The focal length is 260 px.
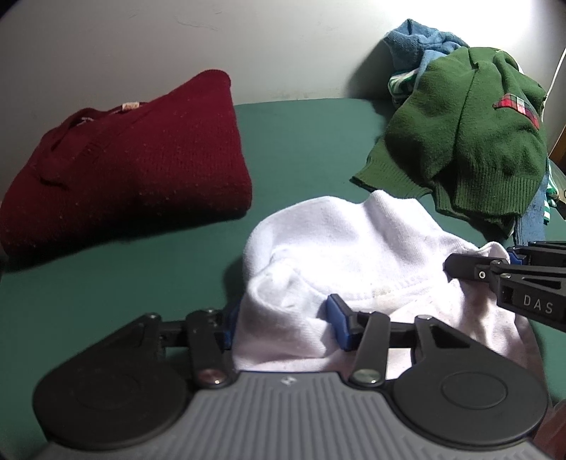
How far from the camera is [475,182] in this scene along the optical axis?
0.714 ft

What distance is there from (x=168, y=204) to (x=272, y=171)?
11.3 centimetres

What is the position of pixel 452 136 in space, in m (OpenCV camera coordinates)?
(0.168, -0.103, 0.224)

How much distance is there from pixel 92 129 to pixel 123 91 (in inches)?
4.65

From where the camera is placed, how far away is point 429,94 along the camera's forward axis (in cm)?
24.5

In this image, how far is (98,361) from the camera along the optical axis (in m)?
0.054

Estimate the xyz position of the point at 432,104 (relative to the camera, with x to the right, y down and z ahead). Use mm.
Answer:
(160, -148, 243)

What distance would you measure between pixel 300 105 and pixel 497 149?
0.911ft

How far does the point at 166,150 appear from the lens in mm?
182

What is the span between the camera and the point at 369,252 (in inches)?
7.30

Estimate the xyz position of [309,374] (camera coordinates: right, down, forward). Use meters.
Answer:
(0.004, 0.036, 0.062)

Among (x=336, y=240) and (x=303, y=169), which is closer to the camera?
(x=336, y=240)

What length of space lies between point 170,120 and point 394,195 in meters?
0.222

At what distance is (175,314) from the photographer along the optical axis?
0.160 meters

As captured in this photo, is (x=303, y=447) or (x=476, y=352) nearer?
(x=303, y=447)

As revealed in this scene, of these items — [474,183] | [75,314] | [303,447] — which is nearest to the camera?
[303,447]

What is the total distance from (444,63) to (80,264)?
0.450m

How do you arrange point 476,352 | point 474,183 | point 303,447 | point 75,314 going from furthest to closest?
point 474,183 > point 75,314 > point 476,352 > point 303,447

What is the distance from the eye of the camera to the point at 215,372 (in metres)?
0.060

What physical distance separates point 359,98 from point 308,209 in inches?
13.10

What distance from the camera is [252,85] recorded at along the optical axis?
344mm

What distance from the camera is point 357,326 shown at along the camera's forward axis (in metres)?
0.102

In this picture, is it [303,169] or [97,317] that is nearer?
[97,317]
